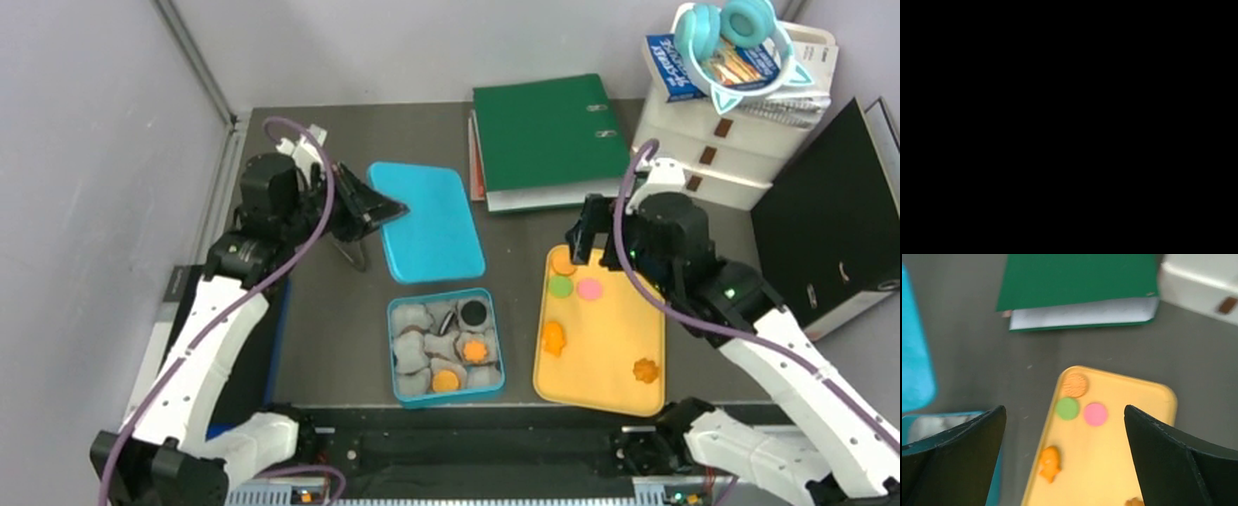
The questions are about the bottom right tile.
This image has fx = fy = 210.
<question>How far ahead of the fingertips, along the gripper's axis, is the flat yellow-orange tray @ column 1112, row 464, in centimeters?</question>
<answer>4.1 centimeters along the approach axis.</answer>
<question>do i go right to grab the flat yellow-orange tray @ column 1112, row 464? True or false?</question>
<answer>True.</answer>
